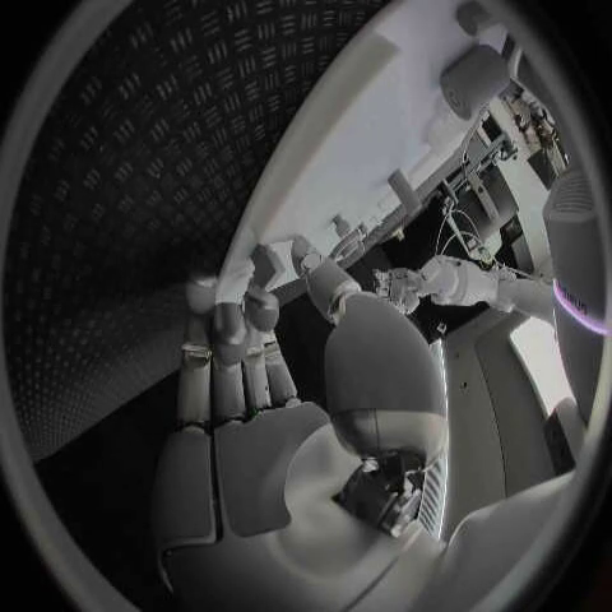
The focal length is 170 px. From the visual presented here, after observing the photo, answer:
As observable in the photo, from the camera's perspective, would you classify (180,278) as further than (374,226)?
No

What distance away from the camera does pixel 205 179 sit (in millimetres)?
61

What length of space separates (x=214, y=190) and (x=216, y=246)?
36mm

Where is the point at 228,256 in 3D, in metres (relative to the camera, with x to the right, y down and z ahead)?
(-0.050, -0.026, 0.110)

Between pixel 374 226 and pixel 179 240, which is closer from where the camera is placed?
pixel 179 240

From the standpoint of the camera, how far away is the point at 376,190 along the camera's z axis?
0.146 metres

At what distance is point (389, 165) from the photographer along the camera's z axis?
0.111 metres

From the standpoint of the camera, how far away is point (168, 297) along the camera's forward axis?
100mm

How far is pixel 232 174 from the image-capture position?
6.8 centimetres

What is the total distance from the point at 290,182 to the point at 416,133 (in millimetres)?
123

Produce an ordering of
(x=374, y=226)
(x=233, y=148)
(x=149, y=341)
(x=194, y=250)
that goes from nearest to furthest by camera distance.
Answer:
(x=233, y=148) < (x=194, y=250) < (x=149, y=341) < (x=374, y=226)

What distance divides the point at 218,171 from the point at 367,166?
0.299 feet

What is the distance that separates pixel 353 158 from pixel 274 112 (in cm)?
4.7

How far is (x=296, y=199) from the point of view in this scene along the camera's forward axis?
0.271ft

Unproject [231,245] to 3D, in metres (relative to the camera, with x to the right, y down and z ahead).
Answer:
(-0.047, -0.032, 0.106)

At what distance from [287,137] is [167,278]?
0.305 feet

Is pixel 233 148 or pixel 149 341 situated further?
pixel 149 341

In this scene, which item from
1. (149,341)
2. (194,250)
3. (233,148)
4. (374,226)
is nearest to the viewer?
(233,148)

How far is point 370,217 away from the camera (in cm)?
27.2

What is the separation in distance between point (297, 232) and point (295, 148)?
0.171ft

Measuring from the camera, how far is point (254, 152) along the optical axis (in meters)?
0.066

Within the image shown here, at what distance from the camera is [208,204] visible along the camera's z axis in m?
0.072

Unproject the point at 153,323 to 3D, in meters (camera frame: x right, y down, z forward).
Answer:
(-0.117, 0.011, 0.106)
